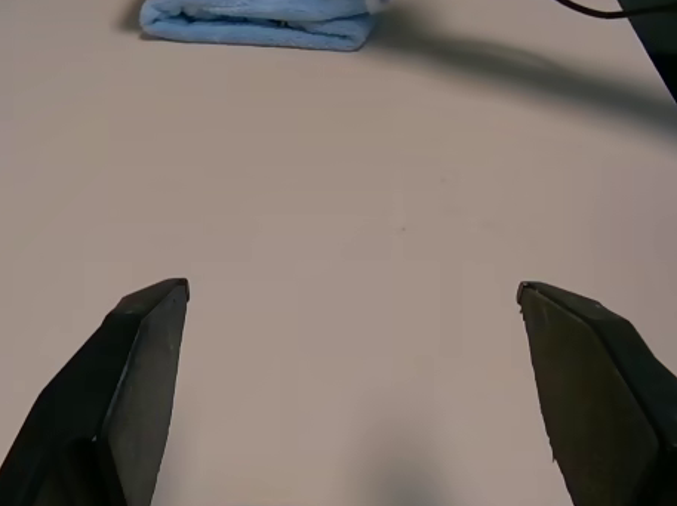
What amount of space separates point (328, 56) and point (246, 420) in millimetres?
274

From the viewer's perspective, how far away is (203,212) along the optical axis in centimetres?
24.9

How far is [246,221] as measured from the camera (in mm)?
246

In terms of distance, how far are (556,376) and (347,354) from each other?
0.100 meters

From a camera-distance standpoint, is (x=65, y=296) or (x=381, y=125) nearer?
(x=65, y=296)

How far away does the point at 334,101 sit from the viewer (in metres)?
0.335

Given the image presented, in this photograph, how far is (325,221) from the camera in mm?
251

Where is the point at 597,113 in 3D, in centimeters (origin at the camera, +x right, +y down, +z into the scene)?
(14.6, -7.9, 33.5)

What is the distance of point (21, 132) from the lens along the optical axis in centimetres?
29.9

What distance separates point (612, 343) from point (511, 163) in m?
0.213

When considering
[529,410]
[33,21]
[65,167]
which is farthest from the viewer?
[33,21]

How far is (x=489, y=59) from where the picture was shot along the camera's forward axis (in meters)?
0.385

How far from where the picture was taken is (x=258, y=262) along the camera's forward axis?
226 mm

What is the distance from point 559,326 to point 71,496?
8.3cm

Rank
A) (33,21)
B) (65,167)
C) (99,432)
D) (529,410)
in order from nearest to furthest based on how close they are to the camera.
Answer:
(99,432)
(529,410)
(65,167)
(33,21)

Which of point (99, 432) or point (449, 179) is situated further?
point (449, 179)

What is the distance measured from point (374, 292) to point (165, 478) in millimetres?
99

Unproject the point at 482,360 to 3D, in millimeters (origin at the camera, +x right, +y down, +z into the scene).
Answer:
(48, 36, 199)

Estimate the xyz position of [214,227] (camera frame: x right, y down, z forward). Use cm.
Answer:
(-5.2, -1.1, 24.1)

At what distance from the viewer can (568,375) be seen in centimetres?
10.1

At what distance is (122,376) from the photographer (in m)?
0.084

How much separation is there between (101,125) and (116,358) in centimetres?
25.4
